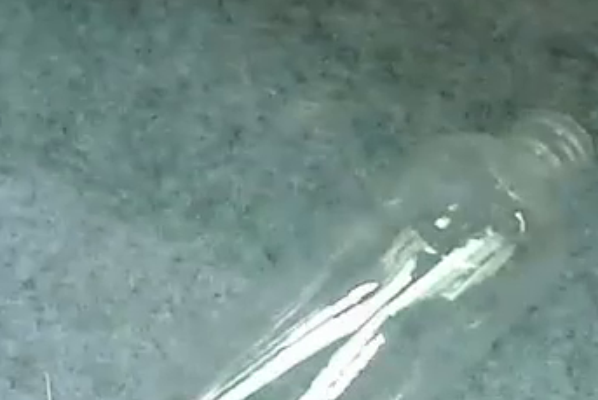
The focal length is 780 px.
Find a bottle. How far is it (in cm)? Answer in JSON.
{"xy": [452, 255], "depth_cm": 19.6}
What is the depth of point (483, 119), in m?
0.210
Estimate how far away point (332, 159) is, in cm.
20.7
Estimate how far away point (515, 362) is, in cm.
18.6
